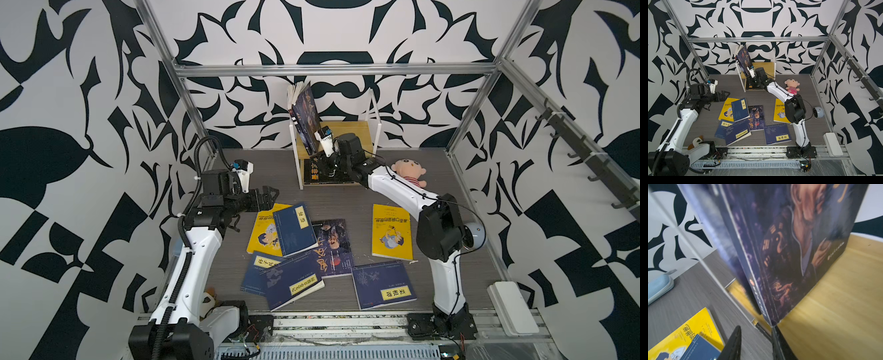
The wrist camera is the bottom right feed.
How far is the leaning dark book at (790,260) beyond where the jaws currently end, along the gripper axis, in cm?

1.6 centimeters

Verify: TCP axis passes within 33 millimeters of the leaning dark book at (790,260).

Nope

